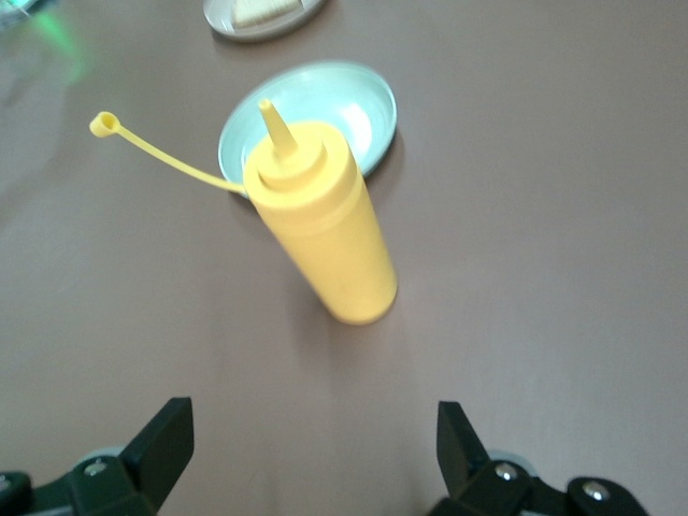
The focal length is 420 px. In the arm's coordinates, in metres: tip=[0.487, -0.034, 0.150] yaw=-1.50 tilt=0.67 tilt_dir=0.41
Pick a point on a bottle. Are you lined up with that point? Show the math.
Bottle: at (304, 185)
Spot straight below the gripper: (386, 445)
Gap right in the picture ≈ -0.005 m
Gap up in the picture ≈ 0.105 m
Picture right, in the arm's axes = (cos(yaw), sin(yaw)) = (cos(-1.50), sin(-1.50)) = (0.071, -0.997)
Picture up, in the arm's axes = (-sin(yaw), cos(yaw)) = (0.997, 0.071)
Move = gap right × picture right + gap up × picture up = -0.005 × (0.071, -0.997) + 0.105 × (0.997, 0.071) = (0.104, 0.012) m
Target = tip + move = (0.487, -0.034) + (0.104, 0.012) = (0.591, -0.022) m
Distance to move = √(0.104² + 0.012²) = 0.105 m
Lined up (within 0.02 m)? 0.105 ≥ 0.02, so no
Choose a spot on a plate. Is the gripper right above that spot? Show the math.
Plate: at (342, 94)
Spot straight below the gripper: (386, 445)
Gap right in the picture ≈ -0.026 m
Gap up in the picture ≈ 0.374 m
Picture right, in the arm's axes = (cos(yaw), sin(yaw)) = (cos(-1.50), sin(-1.50)) = (0.071, -0.997)
Picture up, in the arm's axes = (-sin(yaw), cos(yaw)) = (0.997, 0.071)
Move = gap right × picture right + gap up × picture up = -0.026 × (0.071, -0.997) + 0.374 × (0.997, 0.071) = (0.371, 0.052) m
Target = tip + move = (0.487, -0.034) + (0.371, 0.052) = (0.858, 0.018) m
Distance to move = √(0.371² + 0.052²) = 0.375 m
Lined up (within 0.02 m)? 0.375 ≥ 0.02, so no
